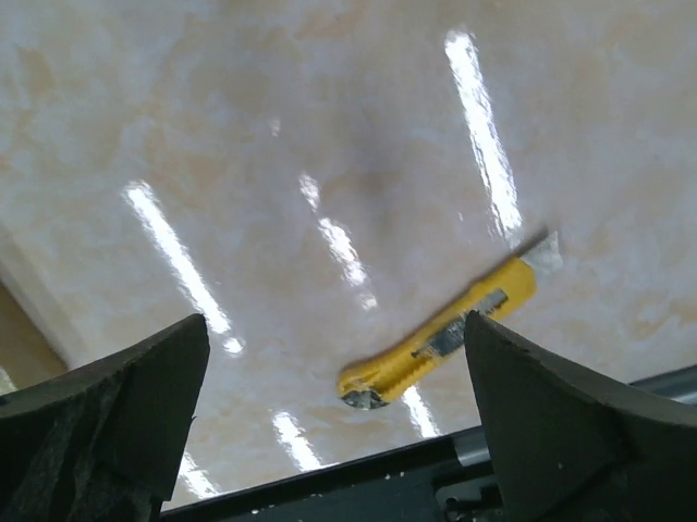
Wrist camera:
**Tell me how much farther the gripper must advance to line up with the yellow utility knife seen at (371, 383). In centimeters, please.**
2.5 cm.

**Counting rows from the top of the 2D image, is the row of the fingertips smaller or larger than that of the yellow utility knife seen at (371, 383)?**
Smaller.

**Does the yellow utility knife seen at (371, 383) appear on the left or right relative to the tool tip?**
Right.

